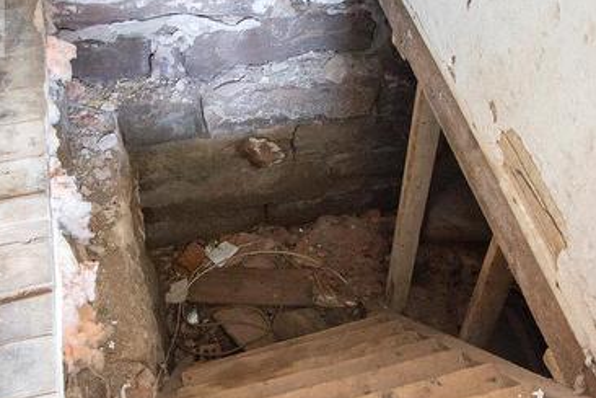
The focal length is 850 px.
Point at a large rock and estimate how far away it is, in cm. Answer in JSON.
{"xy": [279, 41], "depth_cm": 246.3}
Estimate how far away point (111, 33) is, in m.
2.344
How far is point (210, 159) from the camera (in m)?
2.671
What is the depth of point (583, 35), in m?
1.507
